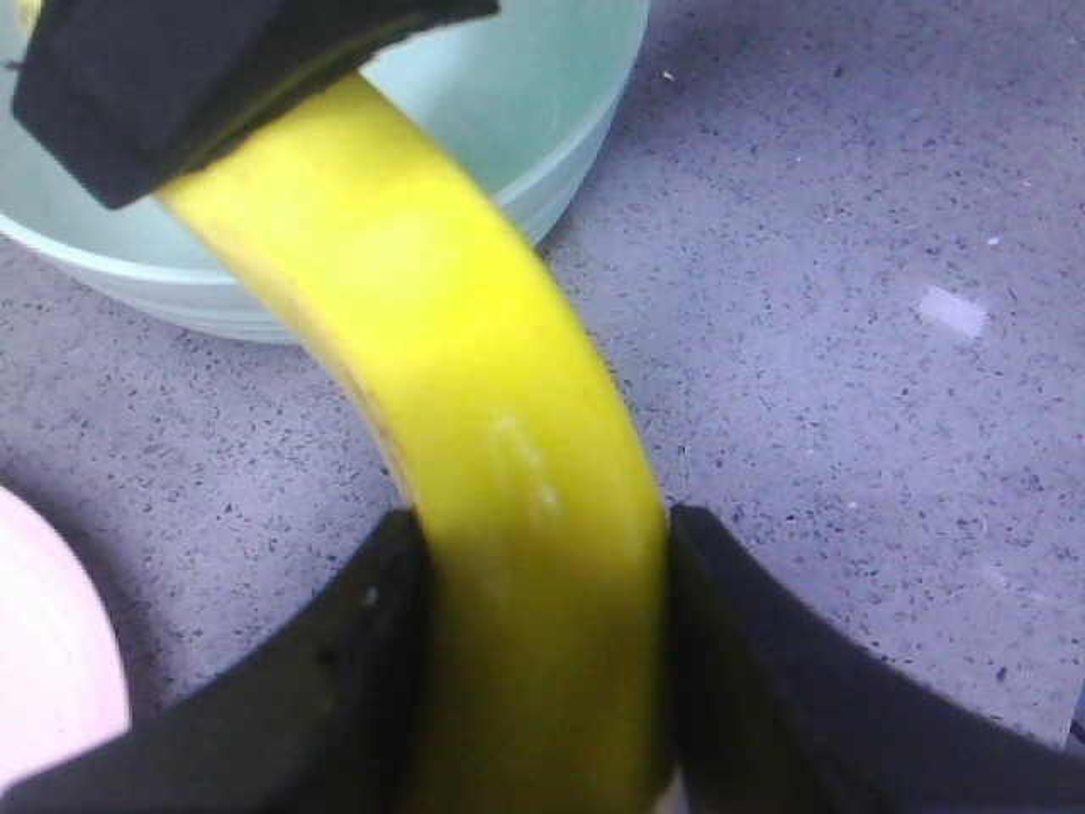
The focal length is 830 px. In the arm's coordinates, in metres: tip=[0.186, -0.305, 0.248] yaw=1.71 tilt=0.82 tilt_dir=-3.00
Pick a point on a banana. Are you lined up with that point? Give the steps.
Banana: pixel (460, 375)
Going straight down, the gripper lands at: (540, 610)
Offset right in the picture ≈ -0.011 m
Offset up in the picture ≈ 0.021 m
Picture right, in the arm's axes = (cos(yaw), sin(yaw)) = (cos(1.71), sin(1.71)) = (-0.139, 0.990)
Picture up, in the arm's axes = (-sin(yaw), cos(yaw)) = (-0.990, -0.139)
Move = offset right × picture right + offset up × picture up = -0.011 × (-0.139, 0.990) + 0.021 × (-0.990, -0.139) = (-0.019, -0.014) m
Goal = tip + move = (0.186, -0.305) + (-0.019, -0.014) = (0.167, -0.319) m
Length of the move = √((-0.019)² + (-0.014)²) = 0.024 m
Lined up (within 0.02 m)? 0.024 ≥ 0.02, so no
